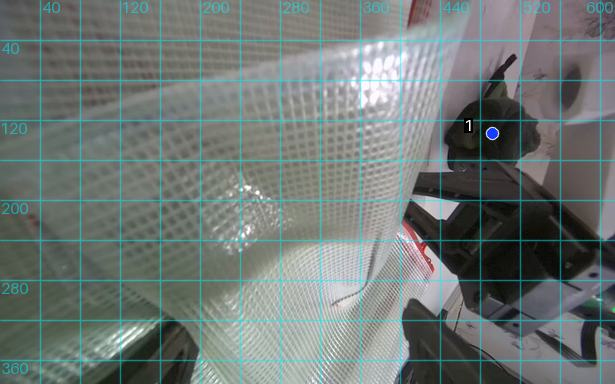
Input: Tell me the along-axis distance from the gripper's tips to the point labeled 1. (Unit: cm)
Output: 16.4
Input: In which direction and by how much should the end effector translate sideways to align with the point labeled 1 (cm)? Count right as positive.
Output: 19.9
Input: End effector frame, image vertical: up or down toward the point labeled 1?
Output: up
